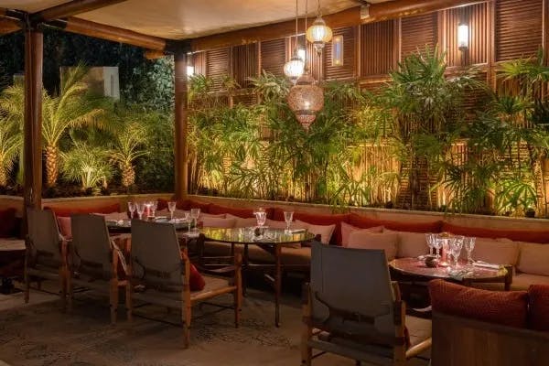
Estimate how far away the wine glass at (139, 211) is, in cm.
704.1
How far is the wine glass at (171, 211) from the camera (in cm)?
679.3
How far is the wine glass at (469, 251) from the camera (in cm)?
433.6
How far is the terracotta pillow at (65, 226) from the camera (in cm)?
687.1
